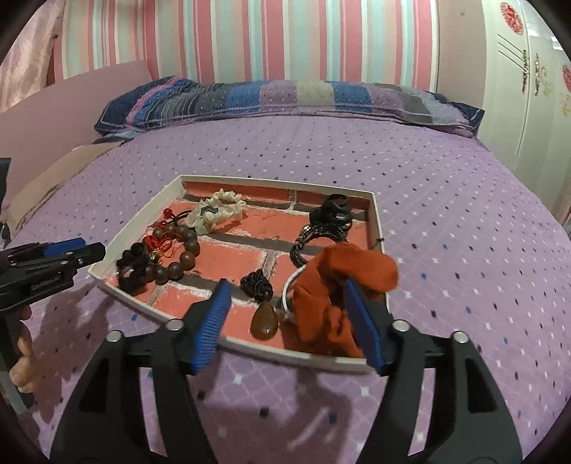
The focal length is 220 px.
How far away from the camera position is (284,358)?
145mm

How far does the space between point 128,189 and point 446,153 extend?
89.5 cm

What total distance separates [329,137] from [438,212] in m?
0.40

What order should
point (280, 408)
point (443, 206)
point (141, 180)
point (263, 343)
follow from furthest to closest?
point (141, 180)
point (443, 206)
point (263, 343)
point (280, 408)

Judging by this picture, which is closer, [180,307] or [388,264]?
[388,264]

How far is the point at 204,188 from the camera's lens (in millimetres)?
357

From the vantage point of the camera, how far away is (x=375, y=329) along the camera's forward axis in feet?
0.23

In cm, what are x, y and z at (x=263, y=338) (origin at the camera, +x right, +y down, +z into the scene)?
(-1.9, 9.7, 17.5)

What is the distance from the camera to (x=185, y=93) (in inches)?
39.38

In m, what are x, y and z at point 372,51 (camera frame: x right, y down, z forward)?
(0.581, -1.165, 1.027)

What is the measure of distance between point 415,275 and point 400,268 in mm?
20

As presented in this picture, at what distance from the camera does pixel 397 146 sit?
0.54m

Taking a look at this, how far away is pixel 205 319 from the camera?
0.08 m

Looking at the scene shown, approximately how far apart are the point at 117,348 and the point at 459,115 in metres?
1.32

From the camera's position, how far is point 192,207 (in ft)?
1.09

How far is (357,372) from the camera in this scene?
145 mm

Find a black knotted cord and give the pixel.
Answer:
(257,285)

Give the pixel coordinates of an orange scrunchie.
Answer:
[343, 286]

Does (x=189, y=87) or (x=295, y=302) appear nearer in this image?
(x=295, y=302)
